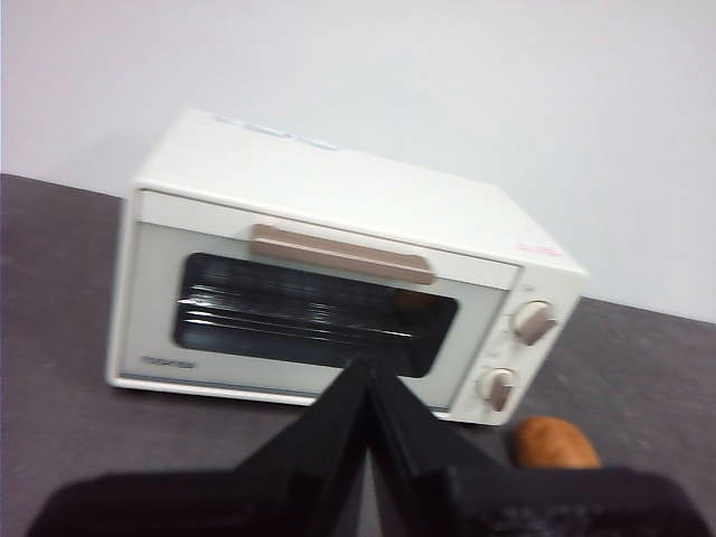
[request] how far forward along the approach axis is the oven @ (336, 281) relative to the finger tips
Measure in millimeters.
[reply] 259 mm
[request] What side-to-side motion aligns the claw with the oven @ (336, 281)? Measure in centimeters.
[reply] Left 2.4 cm
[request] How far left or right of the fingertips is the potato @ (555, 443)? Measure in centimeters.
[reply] Right 16.8 cm
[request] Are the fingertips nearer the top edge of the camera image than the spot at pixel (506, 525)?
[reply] Yes
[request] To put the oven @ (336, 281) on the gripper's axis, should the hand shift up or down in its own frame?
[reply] Down
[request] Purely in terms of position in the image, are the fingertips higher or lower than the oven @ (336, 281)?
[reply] Lower
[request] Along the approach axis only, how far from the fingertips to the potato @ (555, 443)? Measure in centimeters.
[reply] 26.9 cm
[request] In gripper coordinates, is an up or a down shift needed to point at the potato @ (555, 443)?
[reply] Down
